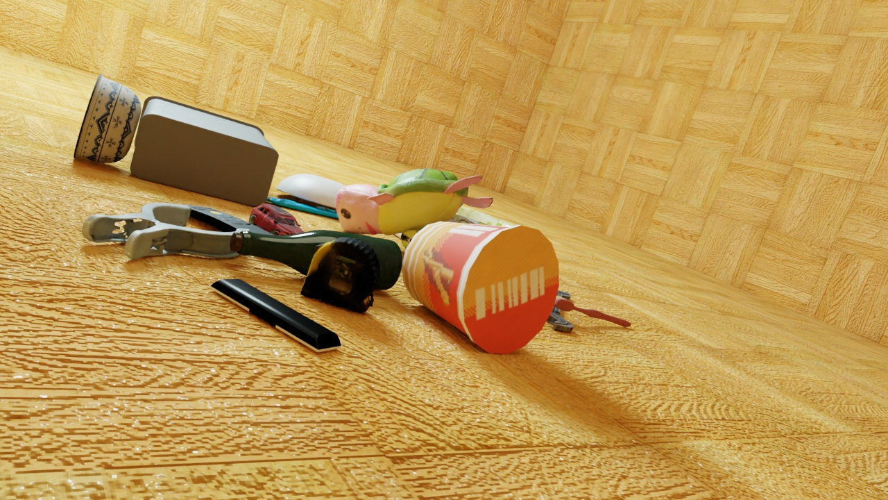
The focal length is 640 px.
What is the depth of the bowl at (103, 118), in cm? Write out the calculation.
Edge pixels: (123, 85), (97, 162)
Physical size across the line of sight ≈ 10.7 cm
Size in the image = sqrt((123 - 97)^2 + (162 - 85)^2) = 81 px
Distance = focal length * physical size / size in the image = 640 * 10.7 / 81 = 84.5 cm
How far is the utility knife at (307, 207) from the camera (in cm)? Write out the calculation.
Edge pixels: (267, 198), (337, 215)
Physical size across the line of sight ≈ 11.5 cm
Size in the image = sqrt((337 - 267)^2 + (215 - 198)^2) = 72 px
Distance = focal length * physical size / size in the image = 640 * 11.5 / 72 = 102.2 cm
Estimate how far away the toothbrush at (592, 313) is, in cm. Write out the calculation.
Edge pixels: (554, 300), (629, 326)
Physical size across the line of sight ≈ 11.1 cm
Size in the image = sqrt((629 - 554)^2 + (326 - 300)^2) = 79 px
Distance = focal length * physical size / size in the image = 640 * 11.1 / 79 = 89.9 cm
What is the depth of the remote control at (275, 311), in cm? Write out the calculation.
Edge pixels: (217, 281), (335, 348)
Physical size across the line of sight ≈ 10.8 cm
Size in the image = sqrt((335 - 217)^2 + (348 - 281)^2) = 136 px
Distance = focal length * physical size / size in the image = 640 * 10.8 / 136 = 50.8 cm
